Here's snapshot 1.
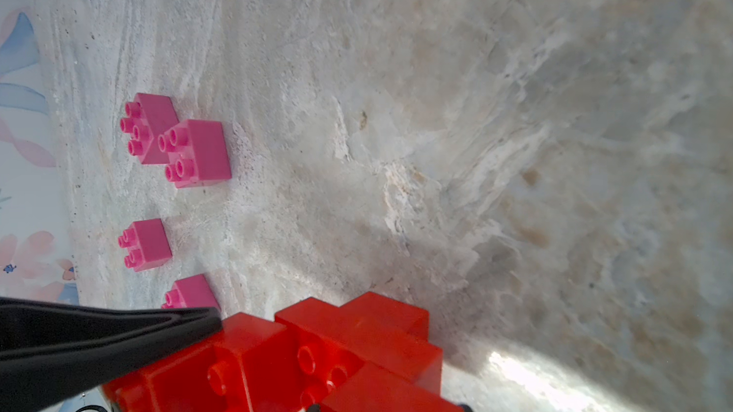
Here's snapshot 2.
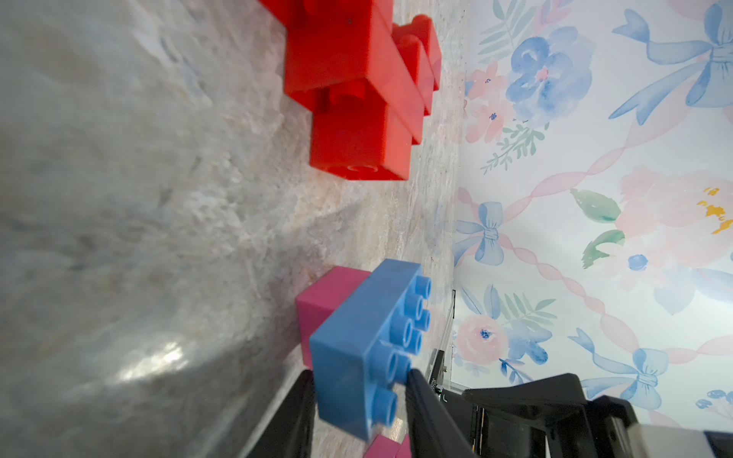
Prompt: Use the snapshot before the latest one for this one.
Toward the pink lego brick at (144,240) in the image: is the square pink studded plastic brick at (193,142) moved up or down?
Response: Down.

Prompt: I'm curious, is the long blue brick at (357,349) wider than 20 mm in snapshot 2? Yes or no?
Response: Yes.

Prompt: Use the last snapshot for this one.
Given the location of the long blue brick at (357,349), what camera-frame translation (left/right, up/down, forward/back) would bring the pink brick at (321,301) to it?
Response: Right: 14 mm; down: 7 mm; back: 22 mm.

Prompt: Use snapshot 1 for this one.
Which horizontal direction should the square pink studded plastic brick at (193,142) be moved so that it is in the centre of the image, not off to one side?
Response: Right.

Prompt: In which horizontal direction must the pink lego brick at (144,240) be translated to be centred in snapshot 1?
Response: Right.

